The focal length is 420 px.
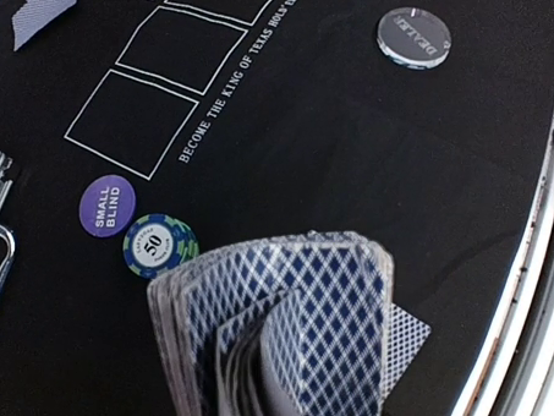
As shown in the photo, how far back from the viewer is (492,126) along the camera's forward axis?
27.5cm

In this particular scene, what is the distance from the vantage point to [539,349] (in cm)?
22.6

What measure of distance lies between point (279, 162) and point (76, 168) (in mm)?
159

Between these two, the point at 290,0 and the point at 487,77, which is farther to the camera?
the point at 290,0

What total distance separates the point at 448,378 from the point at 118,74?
1.110ft

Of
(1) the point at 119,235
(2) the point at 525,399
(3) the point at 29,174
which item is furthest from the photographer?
(3) the point at 29,174

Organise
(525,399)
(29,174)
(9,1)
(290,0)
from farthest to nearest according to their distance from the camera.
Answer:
(9,1), (290,0), (29,174), (525,399)

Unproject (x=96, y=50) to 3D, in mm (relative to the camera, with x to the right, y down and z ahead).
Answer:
(-164, -143, 337)

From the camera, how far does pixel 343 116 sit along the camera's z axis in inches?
11.36

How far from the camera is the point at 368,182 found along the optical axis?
0.27m

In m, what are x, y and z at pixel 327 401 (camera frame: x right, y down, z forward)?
(0.009, 0.036, 0.071)

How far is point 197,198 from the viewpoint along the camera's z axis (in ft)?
0.92

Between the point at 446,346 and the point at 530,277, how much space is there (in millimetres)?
78

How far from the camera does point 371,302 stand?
0.07m

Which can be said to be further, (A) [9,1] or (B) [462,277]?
(A) [9,1]

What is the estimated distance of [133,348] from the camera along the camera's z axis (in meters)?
0.25

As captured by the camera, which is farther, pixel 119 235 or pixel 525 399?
pixel 119 235

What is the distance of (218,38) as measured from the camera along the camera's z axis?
324mm

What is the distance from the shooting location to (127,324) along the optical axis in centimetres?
25.7

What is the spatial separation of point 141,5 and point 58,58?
93 mm

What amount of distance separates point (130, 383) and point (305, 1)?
1.069ft

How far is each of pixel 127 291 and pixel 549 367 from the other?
0.946ft

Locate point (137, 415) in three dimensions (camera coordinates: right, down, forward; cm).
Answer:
(-9.1, 13.4, 23.7)
